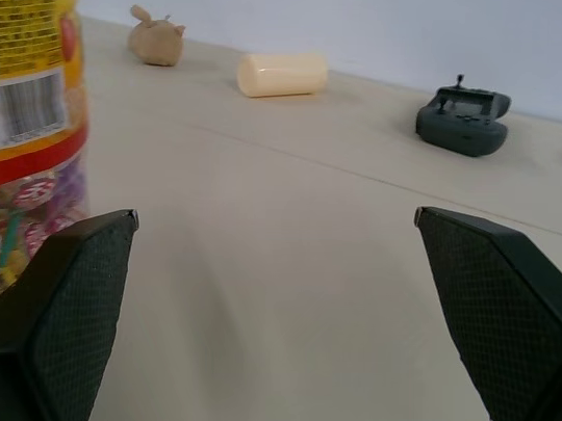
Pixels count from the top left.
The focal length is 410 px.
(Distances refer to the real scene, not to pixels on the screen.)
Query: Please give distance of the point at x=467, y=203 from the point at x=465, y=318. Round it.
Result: 10 in
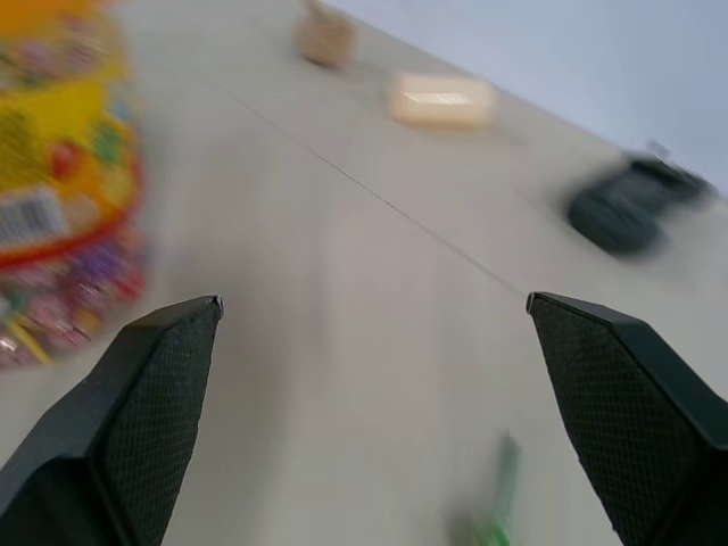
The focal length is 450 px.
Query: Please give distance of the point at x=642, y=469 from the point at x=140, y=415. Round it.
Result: 3 in
